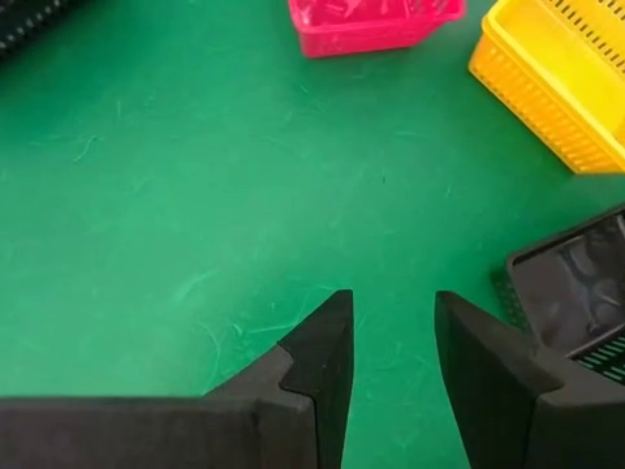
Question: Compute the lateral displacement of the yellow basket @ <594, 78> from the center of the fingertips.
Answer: The side-to-side move that centers the gripper on the yellow basket @ <594, 78> is 19.0 centimeters to the right.

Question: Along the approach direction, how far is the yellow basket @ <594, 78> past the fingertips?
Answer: For the fingertips to be even with the yellow basket @ <594, 78>, the arm must advance 28.2 centimeters.

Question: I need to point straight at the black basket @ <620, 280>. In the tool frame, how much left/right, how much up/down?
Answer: To line the gripper up with the black basket @ <620, 280> in its own frame, it should move 20.5 centimeters to the right and 9.4 centimeters down.

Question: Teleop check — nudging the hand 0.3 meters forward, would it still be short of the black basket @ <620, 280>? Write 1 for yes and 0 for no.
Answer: 0

